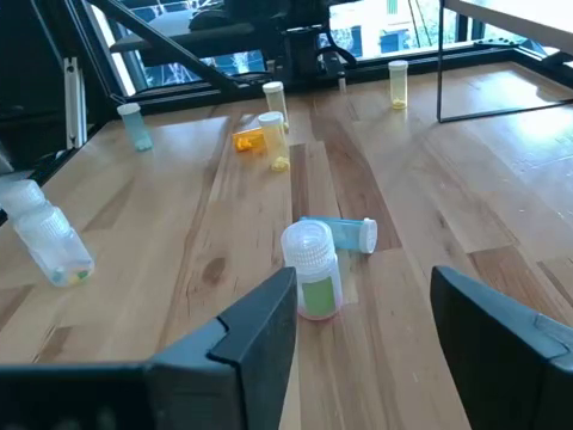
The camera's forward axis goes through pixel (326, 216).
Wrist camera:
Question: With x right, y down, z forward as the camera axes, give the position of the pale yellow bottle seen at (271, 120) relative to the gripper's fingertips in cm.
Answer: -7.5, -12.0, 29.9

